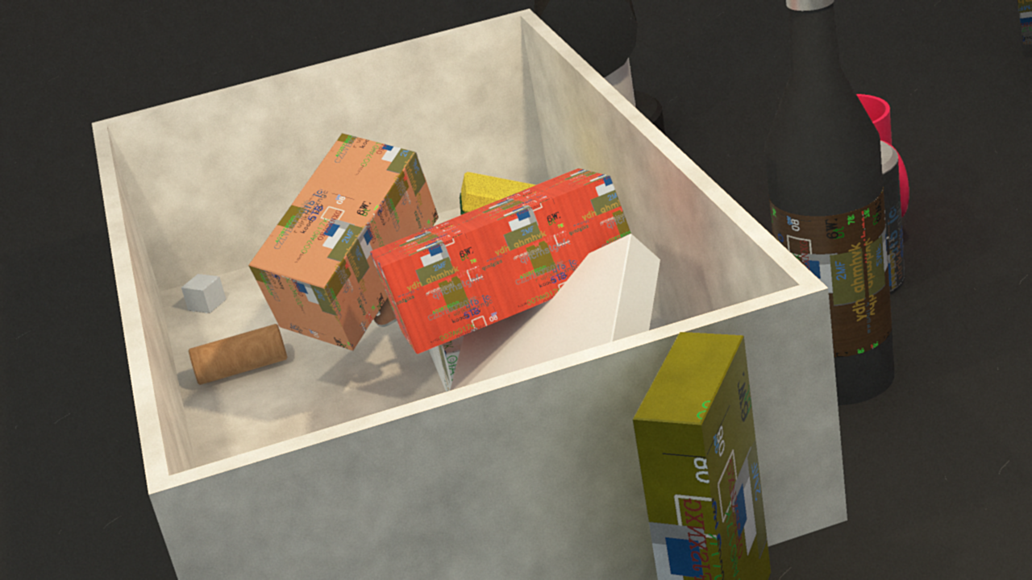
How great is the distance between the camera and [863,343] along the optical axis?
1087 millimetres

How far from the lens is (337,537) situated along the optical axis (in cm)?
89.6

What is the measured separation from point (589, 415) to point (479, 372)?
16.4 centimetres

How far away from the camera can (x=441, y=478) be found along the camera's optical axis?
2.949 ft

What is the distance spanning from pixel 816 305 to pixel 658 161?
24.7 centimetres

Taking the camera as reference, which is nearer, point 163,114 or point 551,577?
point 551,577

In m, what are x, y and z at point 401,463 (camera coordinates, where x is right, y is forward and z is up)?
(-0.064, 0.887, -0.097)

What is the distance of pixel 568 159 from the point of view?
140.0 centimetres

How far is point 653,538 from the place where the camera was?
870 millimetres

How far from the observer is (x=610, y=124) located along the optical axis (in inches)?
48.47

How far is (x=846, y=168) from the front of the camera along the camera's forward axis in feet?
3.355

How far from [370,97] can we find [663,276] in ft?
1.171

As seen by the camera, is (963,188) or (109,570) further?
(963,188)

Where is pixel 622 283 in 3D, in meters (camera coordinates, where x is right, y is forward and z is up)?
(0.067, 1.000, 0.004)

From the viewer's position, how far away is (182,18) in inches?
85.19

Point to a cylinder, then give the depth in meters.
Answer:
(237, 354), 1.266 meters

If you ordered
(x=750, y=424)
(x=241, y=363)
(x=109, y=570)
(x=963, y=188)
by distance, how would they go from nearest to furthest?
(x=750, y=424) < (x=109, y=570) < (x=241, y=363) < (x=963, y=188)

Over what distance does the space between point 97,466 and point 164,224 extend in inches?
11.15
